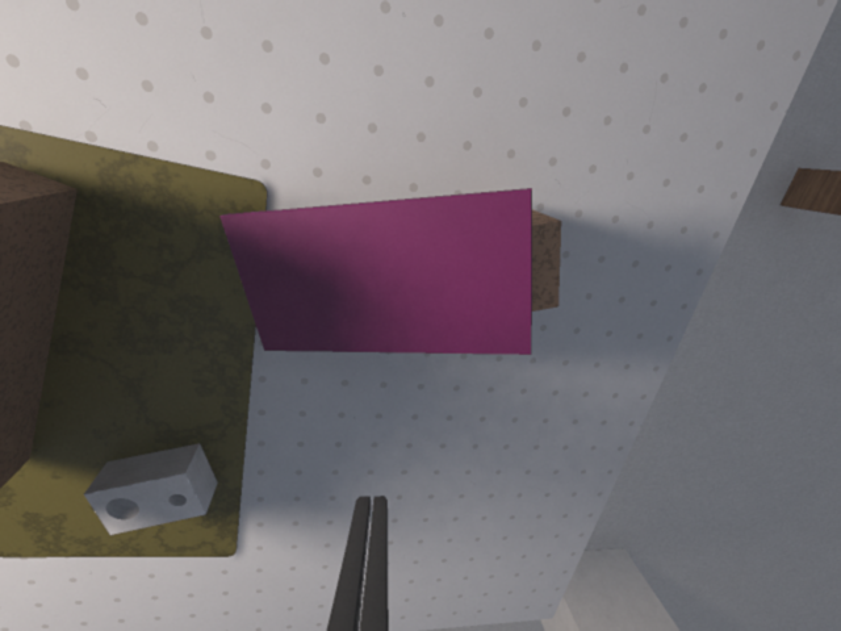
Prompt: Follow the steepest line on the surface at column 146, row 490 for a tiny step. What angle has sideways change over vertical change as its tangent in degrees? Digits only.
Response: 90

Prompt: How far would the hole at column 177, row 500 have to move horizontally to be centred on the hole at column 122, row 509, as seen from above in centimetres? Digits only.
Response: 4

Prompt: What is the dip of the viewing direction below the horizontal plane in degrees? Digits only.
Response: 64

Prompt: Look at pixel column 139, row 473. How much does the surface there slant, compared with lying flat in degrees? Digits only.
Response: 90

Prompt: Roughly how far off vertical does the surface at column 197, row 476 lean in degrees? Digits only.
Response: 0

